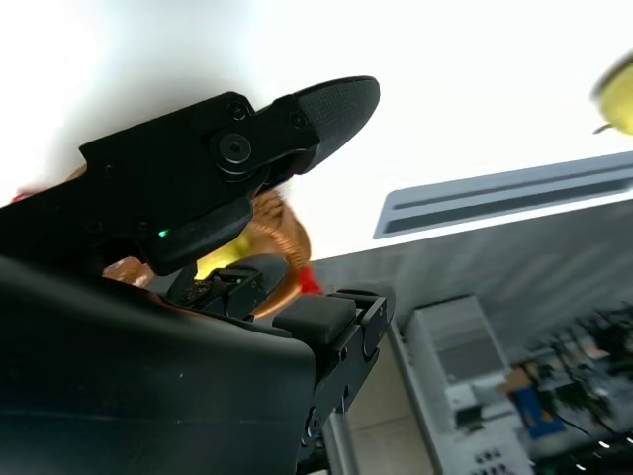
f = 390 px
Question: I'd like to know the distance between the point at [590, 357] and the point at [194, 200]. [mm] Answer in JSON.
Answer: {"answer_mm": 4160}

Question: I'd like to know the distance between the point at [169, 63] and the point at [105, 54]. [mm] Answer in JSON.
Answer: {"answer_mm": 34}

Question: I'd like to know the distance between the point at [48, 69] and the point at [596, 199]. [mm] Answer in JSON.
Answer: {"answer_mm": 614}

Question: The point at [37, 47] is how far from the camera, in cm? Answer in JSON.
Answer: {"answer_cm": 20.4}

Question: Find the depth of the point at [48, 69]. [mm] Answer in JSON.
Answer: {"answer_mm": 214}

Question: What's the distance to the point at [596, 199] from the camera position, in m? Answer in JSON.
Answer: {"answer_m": 0.525}

